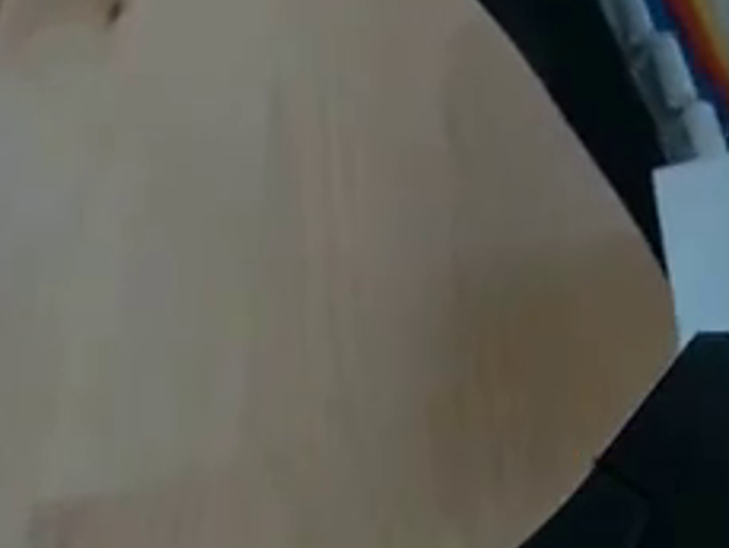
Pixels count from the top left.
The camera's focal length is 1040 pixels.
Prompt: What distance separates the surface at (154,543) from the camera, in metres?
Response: 0.205

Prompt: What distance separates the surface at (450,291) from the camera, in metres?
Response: 0.202

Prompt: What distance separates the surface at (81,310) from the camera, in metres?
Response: 0.242

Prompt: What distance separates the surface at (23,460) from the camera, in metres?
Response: 0.228

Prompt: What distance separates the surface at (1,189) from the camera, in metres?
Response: 0.275

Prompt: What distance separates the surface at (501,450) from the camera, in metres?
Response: 0.182

